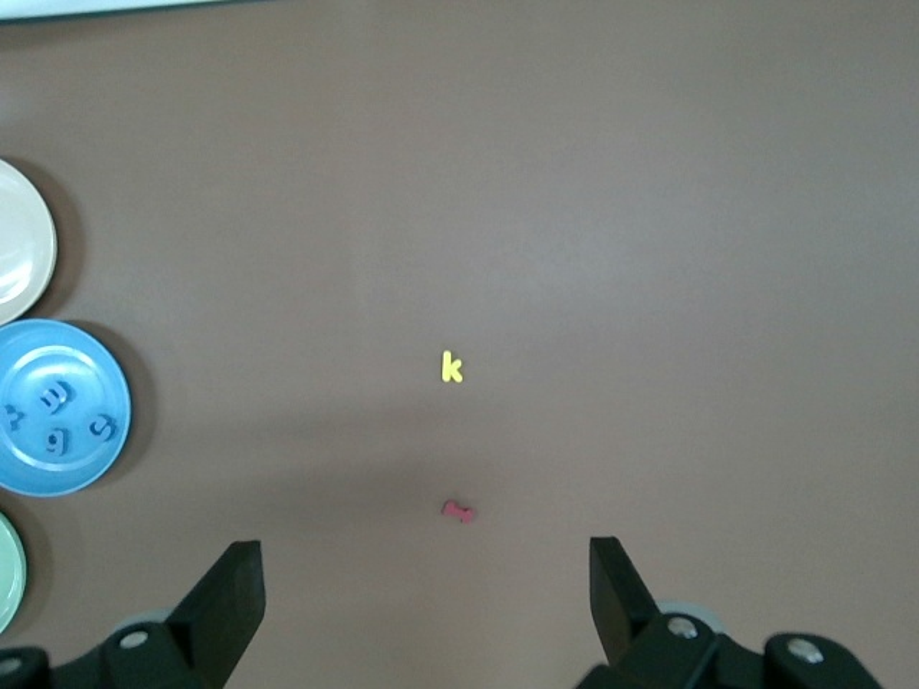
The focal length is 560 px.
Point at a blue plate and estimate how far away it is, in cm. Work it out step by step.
Location: (99, 376)
Edge pixels: (66, 322), (66, 494)
Apparent span = 494 − 322 = 172 px
Physical span ≈ 19.2 cm
Distance = focal length × physical span / apparent span = 560 × 19.2 / 172 = 62.5 cm
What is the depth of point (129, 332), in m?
0.631
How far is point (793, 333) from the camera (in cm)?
61.4
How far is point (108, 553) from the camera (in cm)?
64.4
